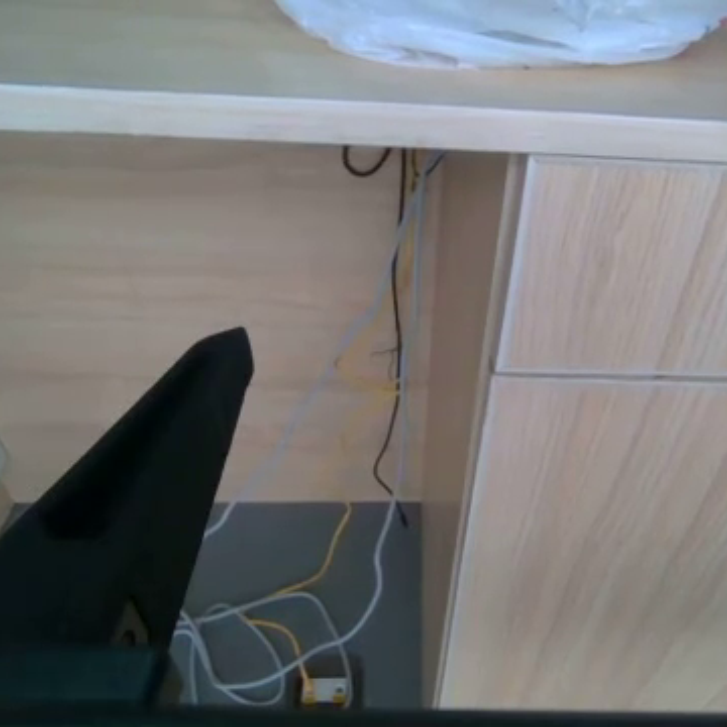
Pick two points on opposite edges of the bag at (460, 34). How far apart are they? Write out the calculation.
Actual span ~ 19.2 cm
Edge pixels: (309, 34), (707, 34)
Span in the image = 707 - 309 = 398 px
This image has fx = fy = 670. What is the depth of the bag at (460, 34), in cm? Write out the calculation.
Depth = focal length * actual span / span in the image = 670 * 19.2 / 398 = 32.3 cm
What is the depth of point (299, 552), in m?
1.173
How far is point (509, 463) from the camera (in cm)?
44.0
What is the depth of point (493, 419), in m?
0.412
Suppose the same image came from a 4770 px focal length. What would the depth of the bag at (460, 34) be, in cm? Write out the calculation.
Depth = focal length * actual span / span in the image = 4770 * 19.2 / 398 = 230.1 cm
